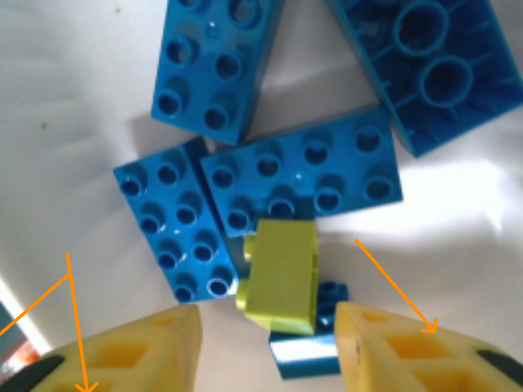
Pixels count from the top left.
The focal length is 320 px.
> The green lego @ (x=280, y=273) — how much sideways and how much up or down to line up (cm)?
right 0.4 cm; up 0.5 cm
